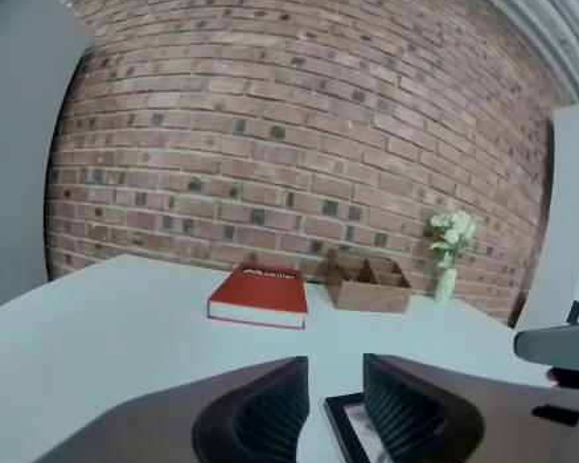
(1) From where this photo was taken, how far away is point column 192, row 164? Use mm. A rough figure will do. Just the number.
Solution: 537
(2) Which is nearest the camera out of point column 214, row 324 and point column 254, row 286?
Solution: point column 214, row 324
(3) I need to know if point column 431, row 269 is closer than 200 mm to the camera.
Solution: Nope
